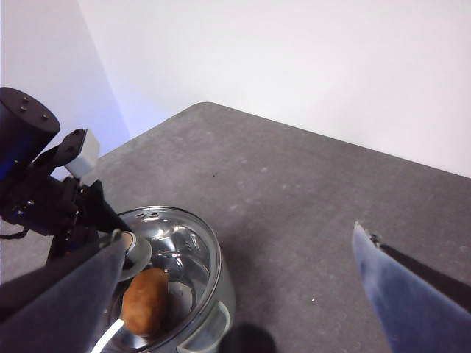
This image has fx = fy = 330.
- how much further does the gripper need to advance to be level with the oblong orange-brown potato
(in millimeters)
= 236
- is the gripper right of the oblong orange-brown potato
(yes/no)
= yes
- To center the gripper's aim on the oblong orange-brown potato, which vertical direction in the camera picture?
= down
